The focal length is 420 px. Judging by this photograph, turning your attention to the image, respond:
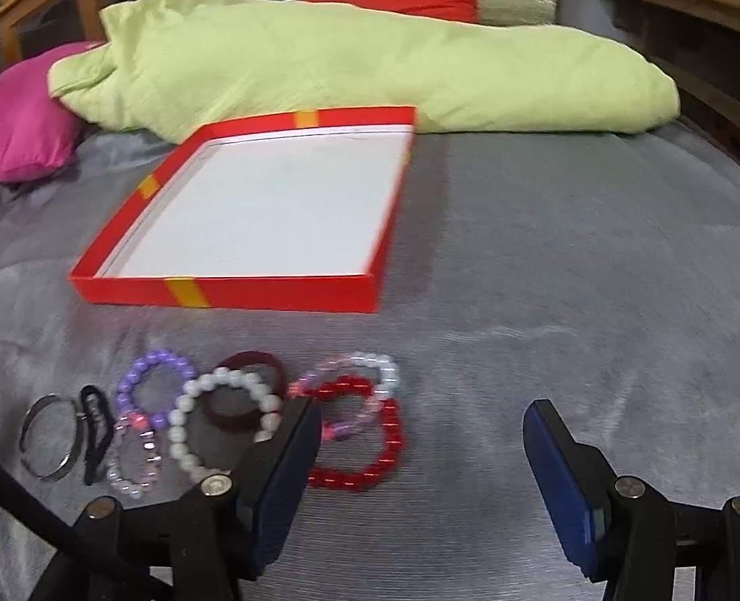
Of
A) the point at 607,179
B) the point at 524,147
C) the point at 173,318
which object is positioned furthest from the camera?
the point at 524,147

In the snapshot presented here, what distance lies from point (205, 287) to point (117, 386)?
0.09m

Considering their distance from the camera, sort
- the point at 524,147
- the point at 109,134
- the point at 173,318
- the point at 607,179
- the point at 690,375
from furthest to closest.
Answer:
the point at 109,134
the point at 524,147
the point at 607,179
the point at 173,318
the point at 690,375

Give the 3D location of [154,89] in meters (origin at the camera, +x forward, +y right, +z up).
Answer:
(0.425, -0.278, 0.258)

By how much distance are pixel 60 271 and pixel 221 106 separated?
0.27 metres

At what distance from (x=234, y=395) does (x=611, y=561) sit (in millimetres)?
200

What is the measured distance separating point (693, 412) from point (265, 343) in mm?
248

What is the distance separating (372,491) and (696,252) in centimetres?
29.8

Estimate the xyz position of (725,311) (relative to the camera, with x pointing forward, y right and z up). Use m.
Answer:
(0.212, 0.244, -0.009)

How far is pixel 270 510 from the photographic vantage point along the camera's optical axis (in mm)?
75

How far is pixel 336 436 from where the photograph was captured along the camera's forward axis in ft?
0.64

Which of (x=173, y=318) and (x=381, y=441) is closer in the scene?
(x=381, y=441)

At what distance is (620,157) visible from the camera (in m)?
0.37

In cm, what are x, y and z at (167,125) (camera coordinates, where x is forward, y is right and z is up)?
(45.7, -26.5, 22.0)

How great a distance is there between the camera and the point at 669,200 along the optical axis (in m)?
0.31

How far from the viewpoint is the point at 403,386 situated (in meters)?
0.21

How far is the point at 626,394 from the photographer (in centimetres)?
18.6

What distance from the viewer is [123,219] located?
0.35m

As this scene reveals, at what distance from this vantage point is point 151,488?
0.18 m

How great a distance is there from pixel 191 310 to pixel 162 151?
37.2 centimetres

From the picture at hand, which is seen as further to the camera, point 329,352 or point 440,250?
point 440,250

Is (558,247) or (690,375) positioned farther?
(558,247)

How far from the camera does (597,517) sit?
0.06m
